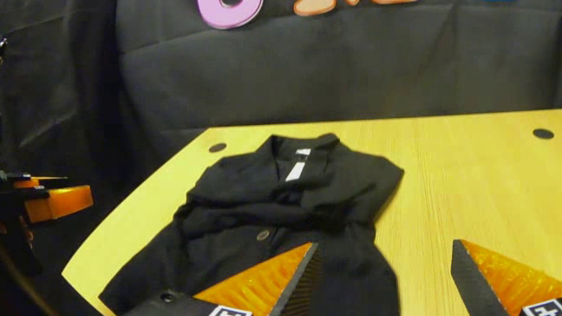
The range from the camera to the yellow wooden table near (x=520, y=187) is 33.2 centimeters.
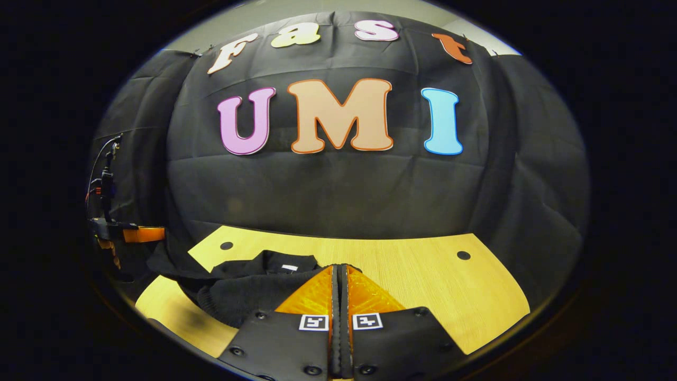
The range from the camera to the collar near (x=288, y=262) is 50.0 centimeters.
